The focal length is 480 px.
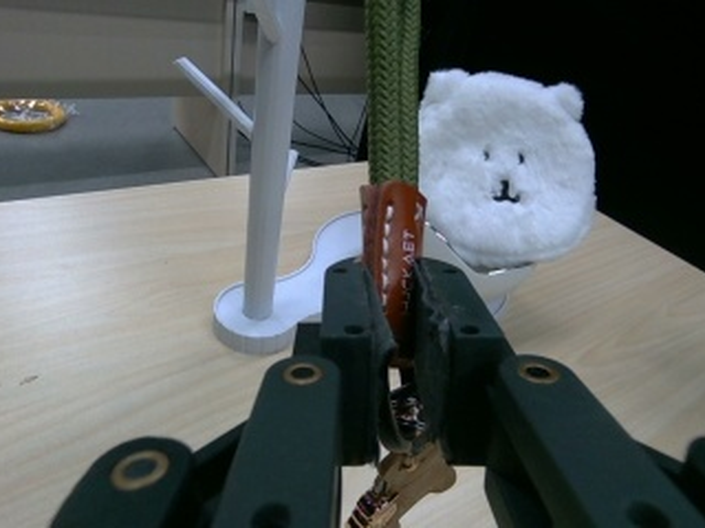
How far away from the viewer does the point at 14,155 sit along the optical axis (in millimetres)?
1690

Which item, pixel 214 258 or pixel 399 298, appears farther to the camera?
pixel 214 258

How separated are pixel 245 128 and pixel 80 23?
1.37 metres

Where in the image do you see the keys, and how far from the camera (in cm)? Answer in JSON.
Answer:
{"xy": [399, 480], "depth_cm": 9.7}

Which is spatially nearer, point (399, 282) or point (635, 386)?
point (399, 282)

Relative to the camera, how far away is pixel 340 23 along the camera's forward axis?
1.75 m

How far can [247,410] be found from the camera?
27.3 centimetres

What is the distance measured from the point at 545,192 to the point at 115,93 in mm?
1476

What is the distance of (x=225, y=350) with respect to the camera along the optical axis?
305 mm

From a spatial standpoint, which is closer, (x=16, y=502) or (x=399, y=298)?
(x=399, y=298)

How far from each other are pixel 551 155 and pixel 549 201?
0.03m

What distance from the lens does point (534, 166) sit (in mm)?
328

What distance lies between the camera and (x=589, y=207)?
329 millimetres

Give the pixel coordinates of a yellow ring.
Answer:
(25, 113)

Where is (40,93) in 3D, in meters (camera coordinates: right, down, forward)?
(-0.874, -0.479, 1.331)

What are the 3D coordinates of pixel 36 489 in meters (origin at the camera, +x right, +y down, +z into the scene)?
(-0.145, 0.103, 0.217)

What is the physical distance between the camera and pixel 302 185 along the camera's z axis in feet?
1.68

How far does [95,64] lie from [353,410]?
159.4cm

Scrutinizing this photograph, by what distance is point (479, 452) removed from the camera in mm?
81
